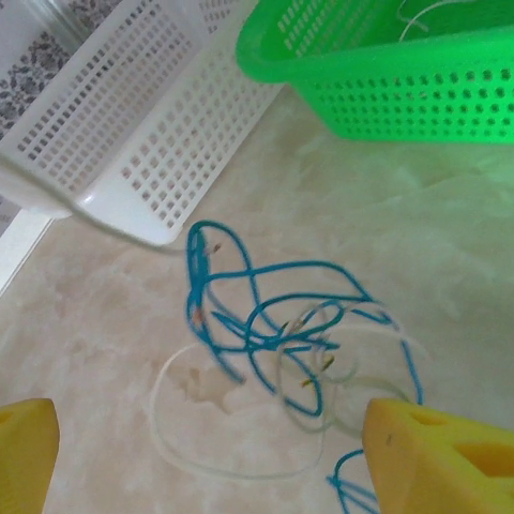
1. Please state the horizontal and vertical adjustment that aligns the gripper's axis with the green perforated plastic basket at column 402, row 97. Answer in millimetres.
108 right and 53 up
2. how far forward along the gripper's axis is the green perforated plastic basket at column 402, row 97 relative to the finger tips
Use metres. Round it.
0.18
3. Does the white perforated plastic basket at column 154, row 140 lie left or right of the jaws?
left
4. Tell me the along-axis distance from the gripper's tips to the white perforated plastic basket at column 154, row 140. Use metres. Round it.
0.23
